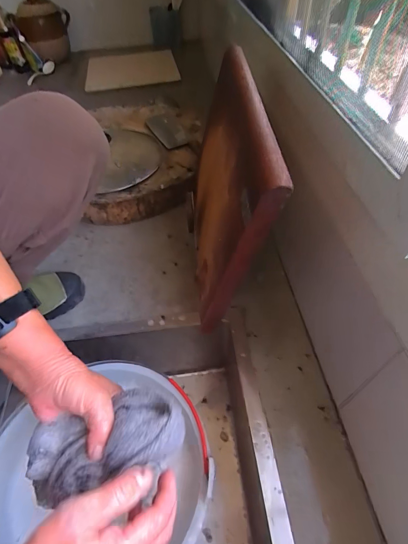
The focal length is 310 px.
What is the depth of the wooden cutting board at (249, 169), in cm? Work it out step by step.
Opposite edges: (243, 55), (205, 331)
True size ≈ 43.8 cm
Size in pixels = √((243 - 205)² + (331 - 55)²) = 279 px
Distance from the camera = focal length × true size / size in pixels = 310 × 43.8 / 279 = 48.7 cm
